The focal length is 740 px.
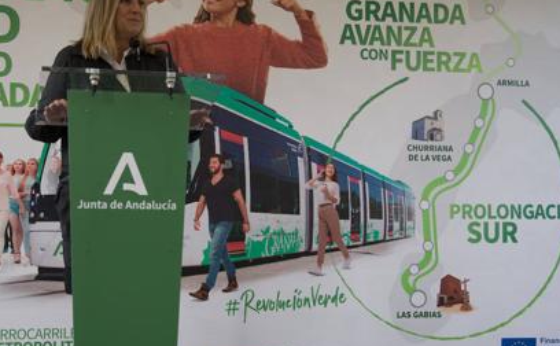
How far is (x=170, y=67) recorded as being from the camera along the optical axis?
2587mm

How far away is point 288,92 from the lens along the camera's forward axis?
434 cm

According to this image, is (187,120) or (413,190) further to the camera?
(413,190)

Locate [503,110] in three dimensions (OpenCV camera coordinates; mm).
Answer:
(1363, -382, 4644)

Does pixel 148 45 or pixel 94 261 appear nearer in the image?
pixel 94 261

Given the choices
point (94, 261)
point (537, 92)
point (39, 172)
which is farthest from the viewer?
point (537, 92)

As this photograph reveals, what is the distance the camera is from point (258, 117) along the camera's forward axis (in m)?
4.25

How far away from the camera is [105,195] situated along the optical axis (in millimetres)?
2080

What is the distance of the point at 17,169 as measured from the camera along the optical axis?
3.96 m

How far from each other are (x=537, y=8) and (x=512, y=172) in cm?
104

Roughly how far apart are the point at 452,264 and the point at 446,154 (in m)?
0.66

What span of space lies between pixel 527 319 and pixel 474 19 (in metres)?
1.86

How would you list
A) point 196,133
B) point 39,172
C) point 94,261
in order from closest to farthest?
point 94,261, point 196,133, point 39,172

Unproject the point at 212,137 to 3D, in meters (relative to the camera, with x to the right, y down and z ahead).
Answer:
(-0.39, -0.20, 4.18)

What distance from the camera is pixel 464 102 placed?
4596mm

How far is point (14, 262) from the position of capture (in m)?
3.92

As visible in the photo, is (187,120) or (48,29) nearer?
(187,120)

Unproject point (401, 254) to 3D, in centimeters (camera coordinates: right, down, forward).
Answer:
(72, 49, 447)

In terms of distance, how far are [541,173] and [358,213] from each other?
3.89 feet

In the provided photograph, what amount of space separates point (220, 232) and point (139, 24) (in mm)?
1637

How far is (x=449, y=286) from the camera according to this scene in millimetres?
4504

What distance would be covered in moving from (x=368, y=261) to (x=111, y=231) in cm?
257

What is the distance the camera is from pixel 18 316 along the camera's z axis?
3.91 metres
